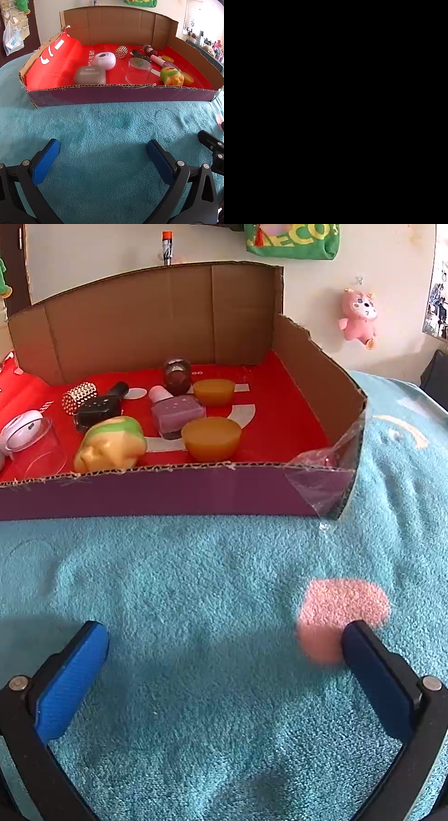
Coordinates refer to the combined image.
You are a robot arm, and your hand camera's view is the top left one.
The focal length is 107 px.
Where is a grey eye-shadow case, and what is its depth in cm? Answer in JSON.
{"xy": [90, 75], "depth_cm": 15.0}
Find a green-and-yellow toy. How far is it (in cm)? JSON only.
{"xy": [171, 76], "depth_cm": 14.1}
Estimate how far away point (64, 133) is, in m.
0.12
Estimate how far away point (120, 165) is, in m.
0.09
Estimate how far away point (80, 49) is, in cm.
26.1
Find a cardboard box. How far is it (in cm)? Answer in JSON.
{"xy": [121, 96], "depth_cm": 12.8}
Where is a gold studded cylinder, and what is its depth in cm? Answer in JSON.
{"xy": [121, 50], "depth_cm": 21.2}
